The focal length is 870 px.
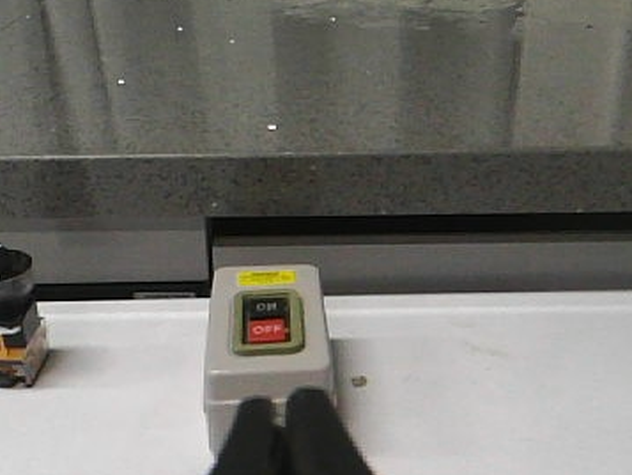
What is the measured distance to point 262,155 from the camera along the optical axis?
0.507 meters

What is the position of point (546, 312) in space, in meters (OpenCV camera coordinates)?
(0.138, 0.045, 0.535)

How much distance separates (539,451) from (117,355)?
0.751ft

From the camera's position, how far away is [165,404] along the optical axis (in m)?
0.445

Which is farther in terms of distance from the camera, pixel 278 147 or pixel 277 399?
pixel 278 147

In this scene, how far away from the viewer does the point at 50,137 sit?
0.530 metres

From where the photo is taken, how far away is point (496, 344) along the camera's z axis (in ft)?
1.644

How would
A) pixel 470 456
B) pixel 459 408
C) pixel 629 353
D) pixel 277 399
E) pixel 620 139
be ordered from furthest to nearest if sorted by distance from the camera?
pixel 620 139 > pixel 629 353 > pixel 459 408 > pixel 470 456 > pixel 277 399

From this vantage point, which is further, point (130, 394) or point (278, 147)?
point (278, 147)

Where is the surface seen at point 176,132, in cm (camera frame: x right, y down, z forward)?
(-8.8, -6.6, 54.3)

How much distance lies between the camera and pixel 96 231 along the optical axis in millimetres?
533

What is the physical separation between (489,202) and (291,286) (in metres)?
0.145

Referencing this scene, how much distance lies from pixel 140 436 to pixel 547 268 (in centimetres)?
28.0

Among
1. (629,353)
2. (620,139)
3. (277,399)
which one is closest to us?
(277,399)

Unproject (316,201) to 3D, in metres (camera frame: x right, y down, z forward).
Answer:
(0.000, -0.022, 0.518)

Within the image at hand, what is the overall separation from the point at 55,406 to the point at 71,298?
11.9 centimetres

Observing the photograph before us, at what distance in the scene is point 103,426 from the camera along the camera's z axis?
0.429 meters

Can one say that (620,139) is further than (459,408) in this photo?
Yes

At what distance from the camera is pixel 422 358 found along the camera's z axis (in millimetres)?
487

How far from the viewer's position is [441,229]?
0.554 meters

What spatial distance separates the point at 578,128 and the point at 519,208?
7.0cm

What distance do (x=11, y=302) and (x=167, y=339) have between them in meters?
0.099

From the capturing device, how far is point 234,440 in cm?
9.8
